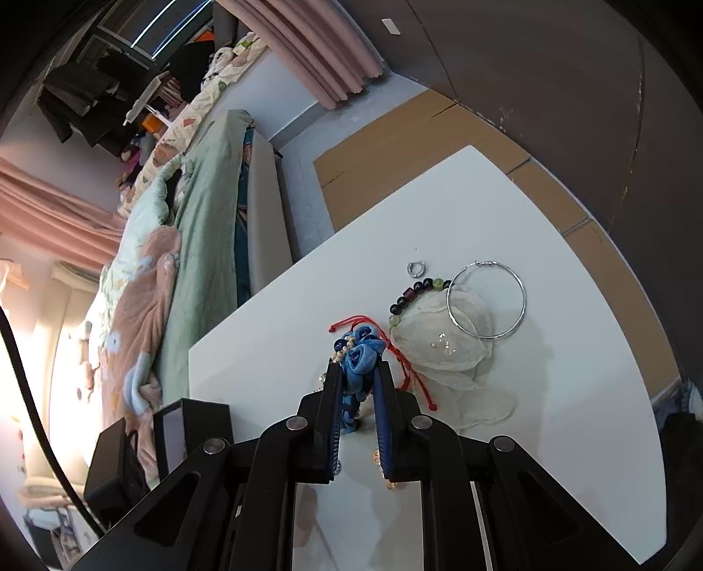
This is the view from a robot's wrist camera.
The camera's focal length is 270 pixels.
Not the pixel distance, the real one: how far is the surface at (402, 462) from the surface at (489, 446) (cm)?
Straight line: 2.6cm.
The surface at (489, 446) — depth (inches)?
The depth is 2.5in.
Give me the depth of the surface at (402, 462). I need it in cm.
The depth is 6.2cm.
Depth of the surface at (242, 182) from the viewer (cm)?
Depth: 81.8cm.
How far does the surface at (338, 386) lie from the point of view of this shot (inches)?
Roughly 3.9in.
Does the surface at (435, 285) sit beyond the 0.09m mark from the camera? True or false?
True
